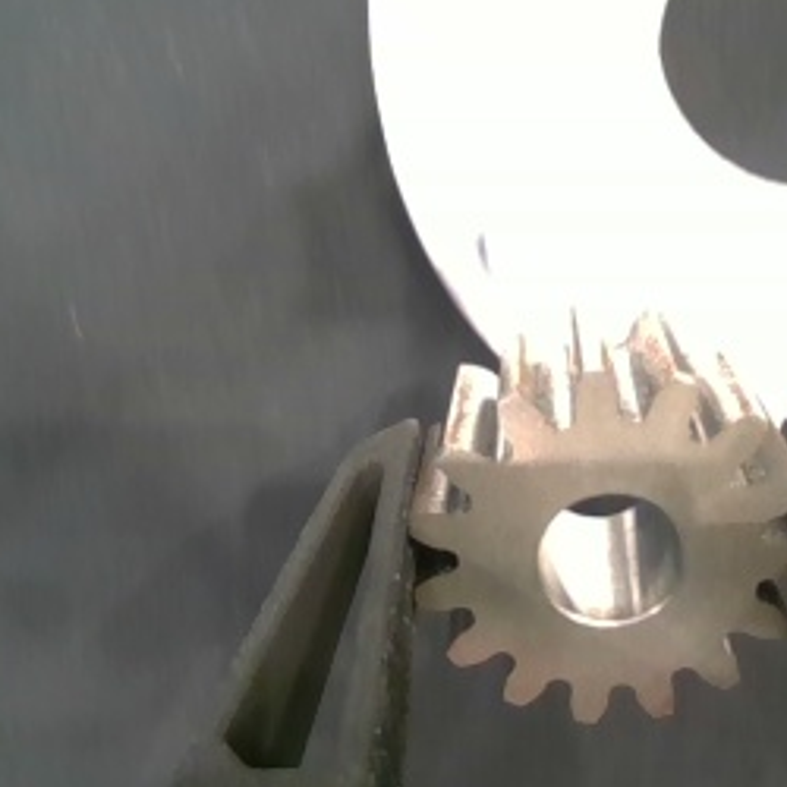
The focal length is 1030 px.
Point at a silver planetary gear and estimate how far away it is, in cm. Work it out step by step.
Location: (609, 483)
Endpoints: (596, 342), (625, 684)
Size in the image = sqrt((625 - 596)^2 + (684 - 342)^2) = 343 px
True size: about 3.7 cm
Distance from the camera = focal length * true size / size in the image = 1030 * 3.7 / 343 = 11.1 cm
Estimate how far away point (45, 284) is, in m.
0.176
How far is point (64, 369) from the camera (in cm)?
18.0
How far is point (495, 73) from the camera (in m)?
0.156
